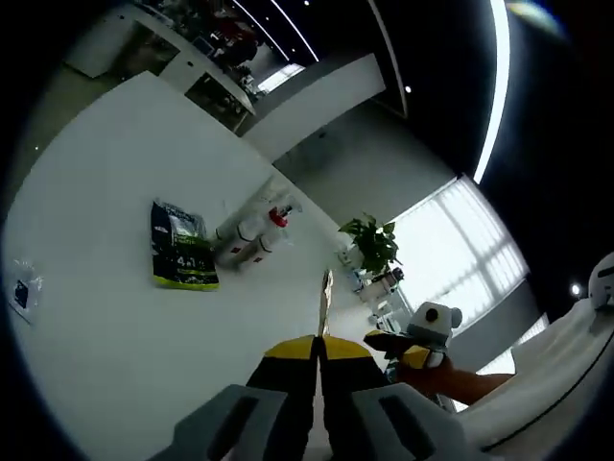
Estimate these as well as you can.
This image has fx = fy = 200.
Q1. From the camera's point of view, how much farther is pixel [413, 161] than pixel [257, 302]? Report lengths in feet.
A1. 6.5 ft

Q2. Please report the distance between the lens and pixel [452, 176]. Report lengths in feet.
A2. 7.3 ft

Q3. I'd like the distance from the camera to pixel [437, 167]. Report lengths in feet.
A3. 7.5 ft

